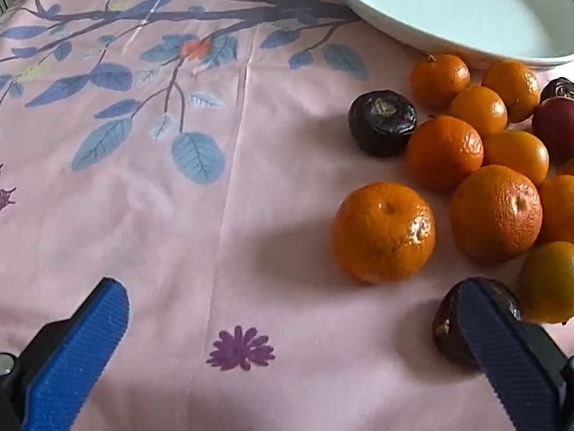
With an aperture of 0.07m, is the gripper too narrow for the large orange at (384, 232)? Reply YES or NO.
NO.
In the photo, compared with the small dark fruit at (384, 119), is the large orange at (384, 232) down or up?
Down.
